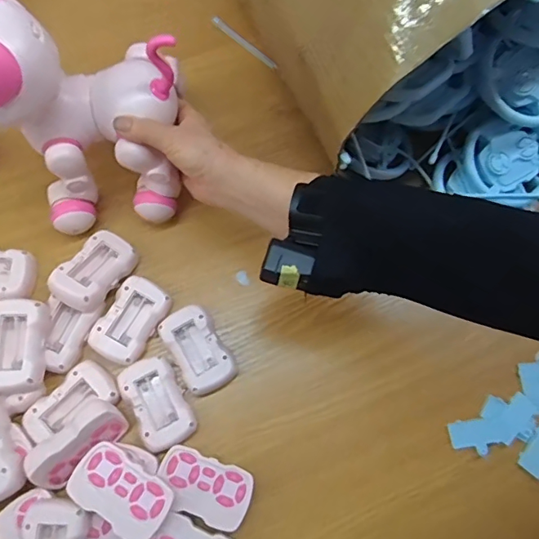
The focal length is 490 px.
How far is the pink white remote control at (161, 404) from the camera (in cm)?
47.6
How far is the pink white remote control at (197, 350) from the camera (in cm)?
49.3
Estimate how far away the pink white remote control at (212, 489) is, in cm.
45.6
